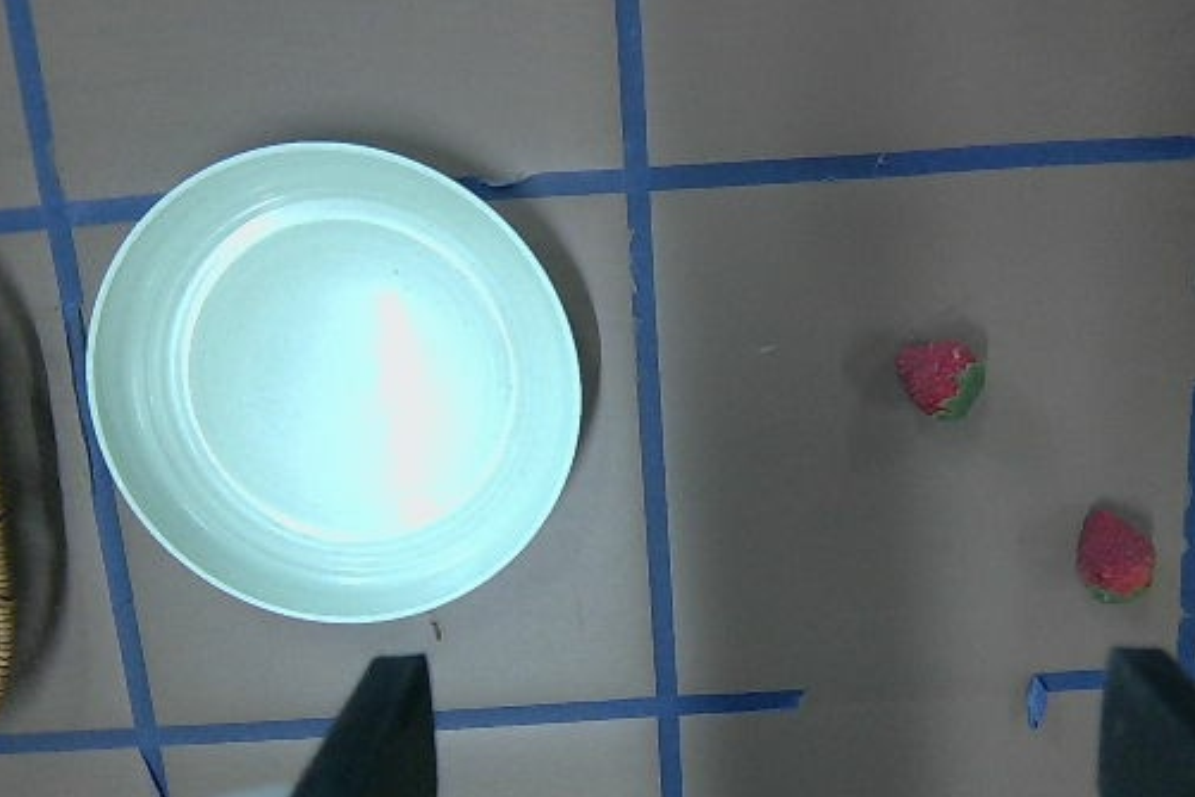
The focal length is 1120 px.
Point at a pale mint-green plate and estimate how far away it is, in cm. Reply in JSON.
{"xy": [335, 378], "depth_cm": 46.7}
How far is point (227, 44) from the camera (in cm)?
44.1
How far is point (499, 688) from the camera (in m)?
0.506
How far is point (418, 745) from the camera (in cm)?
13.6
